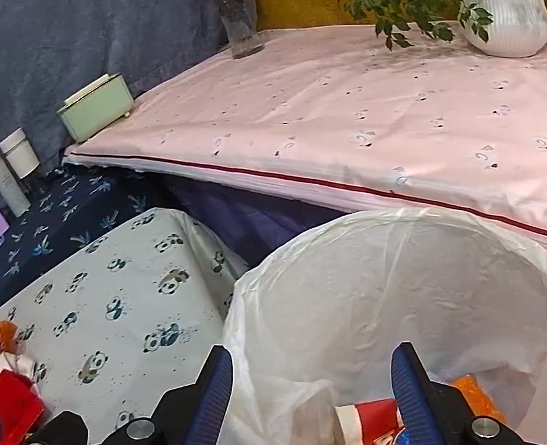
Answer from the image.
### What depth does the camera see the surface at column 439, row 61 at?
about 53.8 cm

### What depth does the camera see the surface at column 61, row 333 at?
about 36.1 cm

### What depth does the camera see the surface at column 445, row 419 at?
about 7.3 cm

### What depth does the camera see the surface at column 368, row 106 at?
about 45.9 cm

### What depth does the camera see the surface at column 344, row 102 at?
about 49.0 cm

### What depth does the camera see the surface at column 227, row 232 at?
about 86.5 cm

